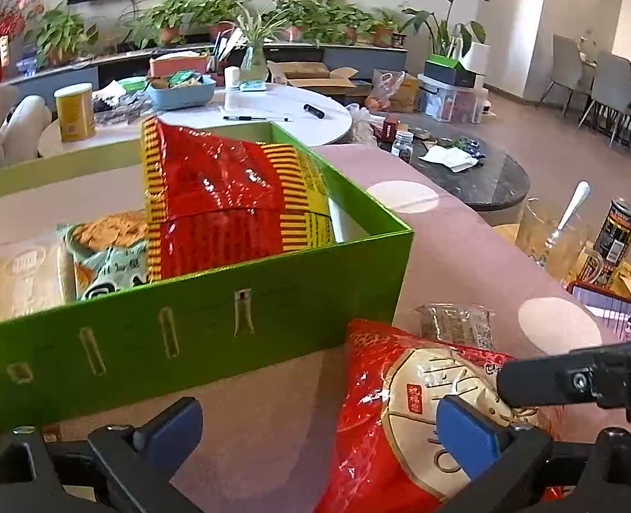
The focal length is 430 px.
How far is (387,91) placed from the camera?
2.608 metres

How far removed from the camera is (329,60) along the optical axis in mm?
2554

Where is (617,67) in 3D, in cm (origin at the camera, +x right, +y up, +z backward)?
(271.7, 182.0, -292.1)

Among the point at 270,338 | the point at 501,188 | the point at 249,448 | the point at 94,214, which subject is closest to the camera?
the point at 249,448

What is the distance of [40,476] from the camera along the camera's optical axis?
6.3 centimetres

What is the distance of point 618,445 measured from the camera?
0.241 feet

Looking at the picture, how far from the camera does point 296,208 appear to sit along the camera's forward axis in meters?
0.220

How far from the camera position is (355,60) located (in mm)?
2621

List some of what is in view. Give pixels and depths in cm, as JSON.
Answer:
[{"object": "pale green bag", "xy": [110, 259], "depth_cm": 19.9}, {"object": "cream panel", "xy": [403, 436], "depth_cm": 13.5}, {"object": "can", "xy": [616, 236], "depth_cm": 45.5}, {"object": "cream packet", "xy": [19, 287], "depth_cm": 21.7}, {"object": "open green box", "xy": [157, 333], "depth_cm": 18.0}, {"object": "tall red-and-yellow snack bag", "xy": [231, 202], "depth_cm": 19.5}]

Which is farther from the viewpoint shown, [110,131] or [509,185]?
[509,185]

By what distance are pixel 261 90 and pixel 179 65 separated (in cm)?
25.9

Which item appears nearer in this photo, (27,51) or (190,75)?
(190,75)

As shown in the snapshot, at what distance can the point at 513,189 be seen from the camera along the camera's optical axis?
3.231ft

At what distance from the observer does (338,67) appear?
259.5 cm

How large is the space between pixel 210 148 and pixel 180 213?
3.6 centimetres

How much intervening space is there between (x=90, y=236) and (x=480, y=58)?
10.939 feet

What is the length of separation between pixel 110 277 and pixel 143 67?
2315 mm

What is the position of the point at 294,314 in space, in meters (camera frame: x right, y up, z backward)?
(-0.010, -0.029, -0.213)
